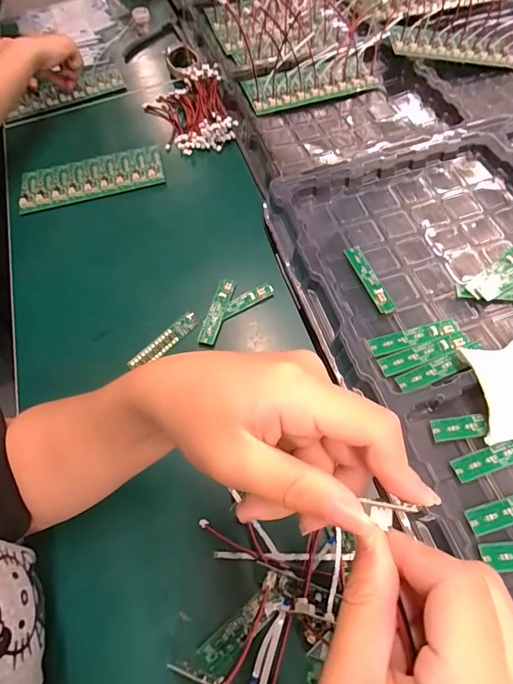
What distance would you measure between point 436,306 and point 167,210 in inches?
14.81

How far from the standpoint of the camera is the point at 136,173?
529 mm

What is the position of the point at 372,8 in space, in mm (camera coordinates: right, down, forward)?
(197, -567, 662)

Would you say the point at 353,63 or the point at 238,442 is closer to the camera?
the point at 238,442

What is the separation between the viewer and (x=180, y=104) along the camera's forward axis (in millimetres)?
598

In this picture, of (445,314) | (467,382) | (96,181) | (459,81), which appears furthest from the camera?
(459,81)

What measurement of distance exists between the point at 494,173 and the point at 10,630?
23.77 inches

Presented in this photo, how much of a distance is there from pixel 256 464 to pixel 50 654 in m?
0.30

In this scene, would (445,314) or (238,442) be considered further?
(445,314)

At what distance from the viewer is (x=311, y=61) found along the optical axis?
55.9 cm

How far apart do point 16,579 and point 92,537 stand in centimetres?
10.6

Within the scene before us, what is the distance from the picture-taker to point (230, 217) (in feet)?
1.89

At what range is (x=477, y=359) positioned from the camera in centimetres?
32.3

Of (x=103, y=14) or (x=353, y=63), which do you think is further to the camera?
(x=103, y=14)

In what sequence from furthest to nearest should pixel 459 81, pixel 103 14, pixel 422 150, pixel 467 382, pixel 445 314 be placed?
pixel 103 14, pixel 459 81, pixel 422 150, pixel 445 314, pixel 467 382

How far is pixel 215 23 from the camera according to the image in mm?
690

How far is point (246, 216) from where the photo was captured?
0.58m

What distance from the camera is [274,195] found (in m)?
0.43

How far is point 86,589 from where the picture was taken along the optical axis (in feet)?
1.06

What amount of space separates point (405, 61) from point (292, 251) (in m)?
0.41

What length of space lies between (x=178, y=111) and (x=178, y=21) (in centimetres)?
26.2

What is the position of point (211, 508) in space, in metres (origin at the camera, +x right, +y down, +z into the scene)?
(-0.039, 0.144, 0.337)

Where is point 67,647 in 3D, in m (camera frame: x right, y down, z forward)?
(-0.148, 0.239, 0.305)
